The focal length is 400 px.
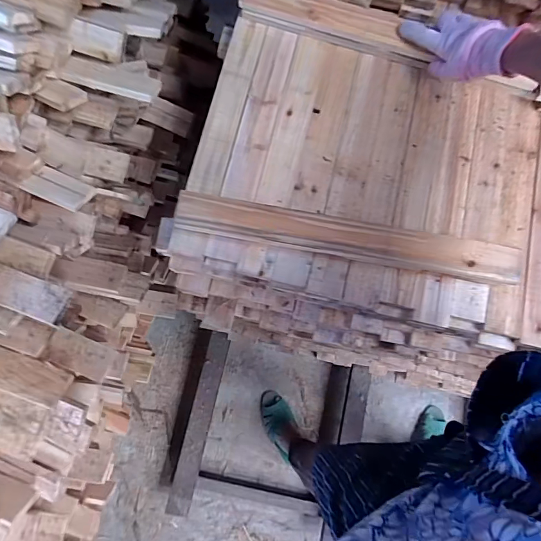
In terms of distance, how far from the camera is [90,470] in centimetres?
70.5

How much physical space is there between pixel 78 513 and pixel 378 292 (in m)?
0.764

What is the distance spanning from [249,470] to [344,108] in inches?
41.96

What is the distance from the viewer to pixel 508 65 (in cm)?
52.8

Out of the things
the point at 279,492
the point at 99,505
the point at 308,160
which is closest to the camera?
the point at 308,160

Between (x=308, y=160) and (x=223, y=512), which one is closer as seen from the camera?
(x=308, y=160)

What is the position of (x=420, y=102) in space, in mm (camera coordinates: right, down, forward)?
(240, -269, 641)

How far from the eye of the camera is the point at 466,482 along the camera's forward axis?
0.922 ft

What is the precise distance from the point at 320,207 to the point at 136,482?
3.492ft

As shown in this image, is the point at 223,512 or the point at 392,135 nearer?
the point at 392,135

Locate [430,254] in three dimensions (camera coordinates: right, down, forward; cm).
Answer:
(22.1, -2.3, 55.5)

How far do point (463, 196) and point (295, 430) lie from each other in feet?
2.889

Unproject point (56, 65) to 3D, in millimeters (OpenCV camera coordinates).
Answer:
(-338, -322, 630)

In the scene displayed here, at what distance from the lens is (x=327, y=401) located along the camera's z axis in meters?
1.330

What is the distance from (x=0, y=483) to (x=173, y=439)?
683mm

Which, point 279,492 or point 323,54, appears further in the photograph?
point 279,492

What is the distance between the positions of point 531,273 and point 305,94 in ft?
1.422

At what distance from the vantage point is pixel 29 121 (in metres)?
0.622

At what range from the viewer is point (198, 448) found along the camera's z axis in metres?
1.136

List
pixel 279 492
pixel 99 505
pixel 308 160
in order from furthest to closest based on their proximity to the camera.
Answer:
1. pixel 279 492
2. pixel 99 505
3. pixel 308 160

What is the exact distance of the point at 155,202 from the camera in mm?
985

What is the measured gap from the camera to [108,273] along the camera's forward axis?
0.713 m

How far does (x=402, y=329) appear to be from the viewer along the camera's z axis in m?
0.687
